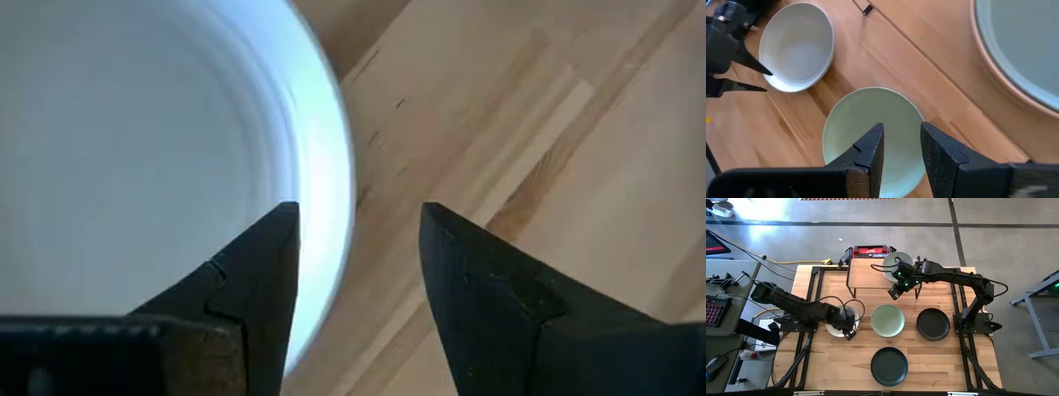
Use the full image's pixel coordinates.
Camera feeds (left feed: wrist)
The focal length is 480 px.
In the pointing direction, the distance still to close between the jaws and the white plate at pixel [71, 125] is 5.8 centimeters.
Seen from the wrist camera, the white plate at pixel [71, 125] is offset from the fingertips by 9.7 centimeters to the left.
